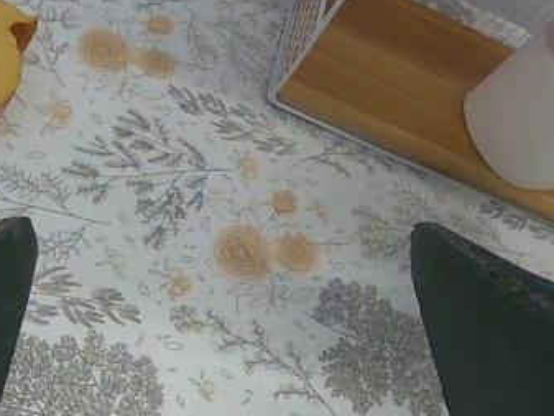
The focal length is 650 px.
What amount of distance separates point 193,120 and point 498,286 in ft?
1.258

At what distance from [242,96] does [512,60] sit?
22.6cm

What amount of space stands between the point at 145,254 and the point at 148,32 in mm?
185

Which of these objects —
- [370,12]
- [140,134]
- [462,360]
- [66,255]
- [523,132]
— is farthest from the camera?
[370,12]

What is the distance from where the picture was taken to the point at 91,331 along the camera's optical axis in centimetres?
37.5

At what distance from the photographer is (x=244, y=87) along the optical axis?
504 millimetres

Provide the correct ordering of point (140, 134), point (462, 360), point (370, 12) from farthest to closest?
1. point (370, 12)
2. point (140, 134)
3. point (462, 360)

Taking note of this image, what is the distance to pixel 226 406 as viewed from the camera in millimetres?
390

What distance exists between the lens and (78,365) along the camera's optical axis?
0.364 m

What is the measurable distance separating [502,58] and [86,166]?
0.432m

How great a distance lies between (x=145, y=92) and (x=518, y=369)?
0.401m

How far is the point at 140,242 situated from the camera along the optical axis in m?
0.412

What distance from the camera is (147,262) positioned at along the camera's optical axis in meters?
0.408

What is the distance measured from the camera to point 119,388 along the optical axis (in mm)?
368

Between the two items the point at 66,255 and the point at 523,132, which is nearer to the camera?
the point at 66,255

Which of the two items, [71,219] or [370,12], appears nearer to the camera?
[71,219]

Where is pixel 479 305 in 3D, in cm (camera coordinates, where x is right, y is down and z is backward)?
(3.5, 1.6, -11.5)

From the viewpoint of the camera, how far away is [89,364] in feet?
1.204

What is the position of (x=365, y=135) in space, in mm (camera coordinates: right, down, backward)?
(71, -59, -525)

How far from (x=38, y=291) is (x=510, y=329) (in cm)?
32.2

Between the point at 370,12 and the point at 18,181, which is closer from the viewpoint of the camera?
the point at 18,181

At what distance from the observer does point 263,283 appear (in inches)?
17.19

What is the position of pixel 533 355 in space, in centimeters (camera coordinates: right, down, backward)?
(3.6, 2.1, -9.6)
